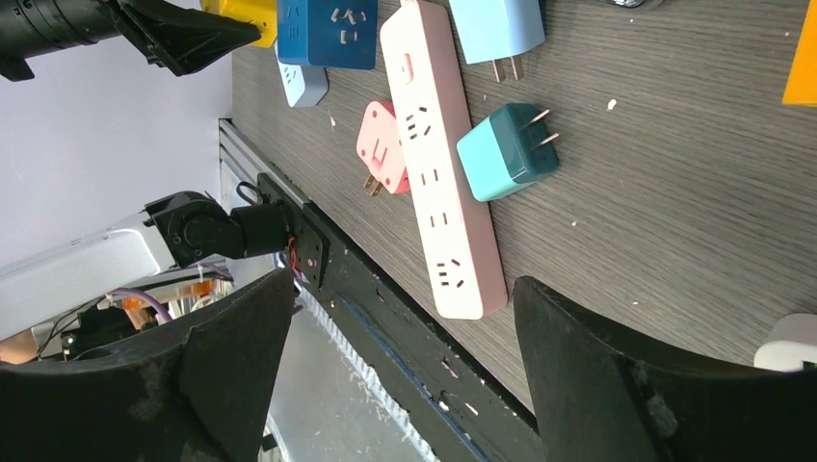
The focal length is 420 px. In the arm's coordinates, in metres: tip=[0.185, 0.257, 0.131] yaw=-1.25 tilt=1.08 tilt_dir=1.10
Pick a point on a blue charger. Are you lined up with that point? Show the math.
Blue charger: at (328, 28)
Spot straight below the gripper: (584, 237)
Offset right in the image ≈ -0.185 m
Offset up in the image ≈ 0.132 m
Image right, in the arm's axes = (cos(yaw), sin(yaw)) = (cos(-1.25), sin(-1.25)) = (0.315, -0.949)
Image up, in the arm's axes = (-sin(yaw), cos(yaw)) = (0.949, 0.315)
Move = offset right · image right + offset up · image up = -0.185 · (0.315, -0.949) + 0.132 · (0.949, 0.315) = (0.067, 0.217) m
New position = tip + move = (0.185, 0.257) + (0.067, 0.217) = (0.252, 0.474) m
Distance to move = √(0.067² + 0.217²) = 0.227 m
Lined up (within 0.02 m)? 0.227 ≥ 0.02, so no
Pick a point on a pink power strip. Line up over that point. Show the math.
Pink power strip: at (461, 249)
Spot straight below the gripper: (584, 237)
Offset right in the image ≈ -0.064 m
Offset up in the image ≈ -0.016 m
Image right, in the arm's axes = (cos(yaw), sin(yaw)) = (cos(-1.25), sin(-1.25)) = (0.315, -0.949)
Image up, in the arm's axes = (-sin(yaw), cos(yaw)) = (0.949, 0.315)
Move = offset right · image right + offset up · image up = -0.064 · (0.315, -0.949) + (-0.016) · (0.949, 0.315) = (-0.035, 0.056) m
New position = tip + move = (0.185, 0.257) + (-0.035, 0.056) = (0.150, 0.313) m
Distance to move = √((-0.035)² + 0.056²) = 0.066 m
Lined up already (within 0.02 m)? 0.066 ≥ 0.02, so no
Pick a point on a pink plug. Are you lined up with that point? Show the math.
Pink plug: at (379, 141)
Spot straight below the gripper: (584, 237)
Offset right in the image ≈ -0.165 m
Offset up in the image ≈ 0.049 m
Image right, in the arm's axes = (cos(yaw), sin(yaw)) = (cos(-1.25), sin(-1.25)) = (0.315, -0.949)
Image up, in the arm's axes = (-sin(yaw), cos(yaw)) = (0.949, 0.315)
Move = offset right · image right + offset up · image up = -0.165 · (0.315, -0.949) + 0.049 · (0.949, 0.315) = (-0.005, 0.172) m
New position = tip + move = (0.185, 0.257) + (-0.005, 0.172) = (0.180, 0.429) m
Distance to move = √((-0.005)² + 0.172²) = 0.172 m
Lined up (within 0.02 m)? 0.172 ≥ 0.02, so no
